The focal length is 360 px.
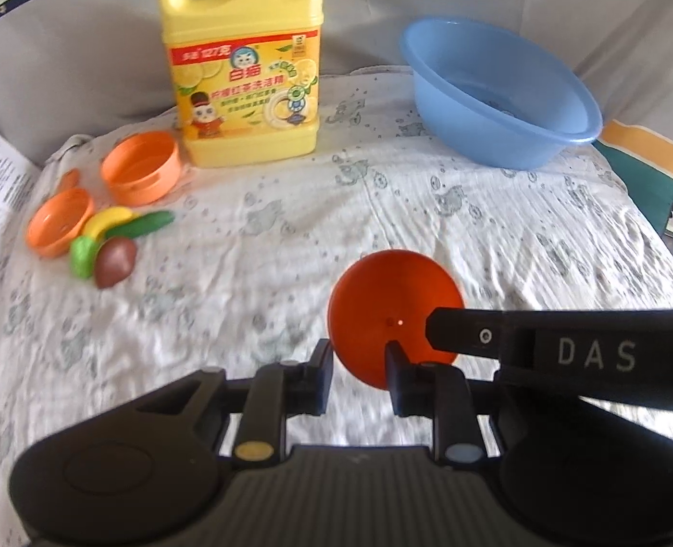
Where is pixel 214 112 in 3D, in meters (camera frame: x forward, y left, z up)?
(0.311, 0.122, 0.156)

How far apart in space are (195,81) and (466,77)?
15.79 inches

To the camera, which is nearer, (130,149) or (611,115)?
(130,149)

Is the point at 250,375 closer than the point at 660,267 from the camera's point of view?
Yes

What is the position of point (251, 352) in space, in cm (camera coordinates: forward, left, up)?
(25.7, 6.4, -5.9)

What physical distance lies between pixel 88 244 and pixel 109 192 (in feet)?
0.32

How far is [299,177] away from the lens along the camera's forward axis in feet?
1.17

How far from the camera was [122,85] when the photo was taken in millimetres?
386

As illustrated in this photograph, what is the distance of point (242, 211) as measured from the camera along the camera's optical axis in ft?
1.09

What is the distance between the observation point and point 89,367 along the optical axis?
0.24 m

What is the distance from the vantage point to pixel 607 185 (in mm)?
397

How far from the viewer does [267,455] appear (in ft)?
0.20

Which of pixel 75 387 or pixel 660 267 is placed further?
pixel 660 267

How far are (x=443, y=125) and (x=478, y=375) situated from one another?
0.911 ft

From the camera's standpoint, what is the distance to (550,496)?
43 millimetres

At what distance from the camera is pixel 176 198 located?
0.34m

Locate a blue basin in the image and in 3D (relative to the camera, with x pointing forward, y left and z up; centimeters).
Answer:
(494, 97), at (46.7, -24.3, 27.2)

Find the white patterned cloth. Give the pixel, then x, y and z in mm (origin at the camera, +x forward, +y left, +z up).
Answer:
(403, 203), at (349, -67, 70)

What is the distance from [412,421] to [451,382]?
162 mm

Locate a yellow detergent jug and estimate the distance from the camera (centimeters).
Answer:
[247,69], 28.0 centimeters
